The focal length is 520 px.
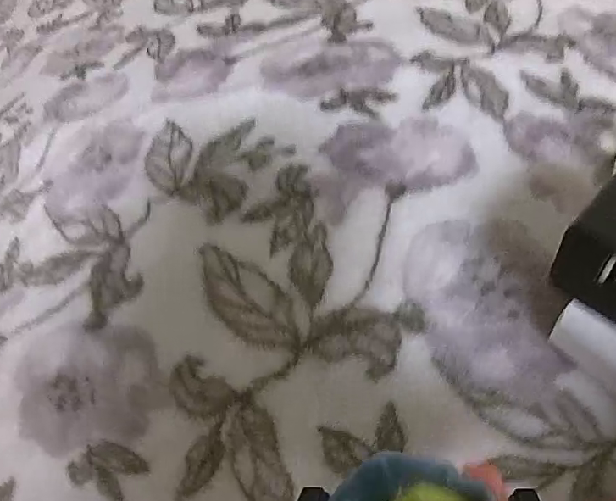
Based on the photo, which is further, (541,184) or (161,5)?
(161,5)

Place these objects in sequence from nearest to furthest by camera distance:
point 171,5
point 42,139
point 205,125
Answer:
point 205,125 < point 42,139 < point 171,5

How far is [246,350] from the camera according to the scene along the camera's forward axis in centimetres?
18.3

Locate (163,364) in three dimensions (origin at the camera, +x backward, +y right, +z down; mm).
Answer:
(-188, -55, 40)

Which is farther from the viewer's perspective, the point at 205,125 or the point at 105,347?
the point at 205,125

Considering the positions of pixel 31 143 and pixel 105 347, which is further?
pixel 31 143

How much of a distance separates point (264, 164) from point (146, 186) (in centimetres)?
5.9

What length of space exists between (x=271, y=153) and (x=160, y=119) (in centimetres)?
7.7

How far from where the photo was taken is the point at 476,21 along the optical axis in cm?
27.3

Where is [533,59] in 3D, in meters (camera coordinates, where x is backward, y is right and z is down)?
(-0.247, 0.112, -0.107)

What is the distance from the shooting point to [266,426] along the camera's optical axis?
0.17m

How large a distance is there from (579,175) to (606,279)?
0.295 feet

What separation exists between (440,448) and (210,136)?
179 millimetres

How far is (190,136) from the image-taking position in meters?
0.26

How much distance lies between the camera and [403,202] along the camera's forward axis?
20.7cm

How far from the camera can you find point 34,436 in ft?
0.60

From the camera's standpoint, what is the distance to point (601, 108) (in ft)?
0.73

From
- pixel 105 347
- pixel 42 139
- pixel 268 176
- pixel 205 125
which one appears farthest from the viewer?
pixel 42 139

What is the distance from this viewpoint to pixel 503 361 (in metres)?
0.16

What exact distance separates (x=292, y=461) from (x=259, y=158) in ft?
0.44

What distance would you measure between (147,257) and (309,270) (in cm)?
7.3

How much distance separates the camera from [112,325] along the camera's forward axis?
202 millimetres

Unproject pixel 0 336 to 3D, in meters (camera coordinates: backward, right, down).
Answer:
(-0.215, -0.148, 0.030)
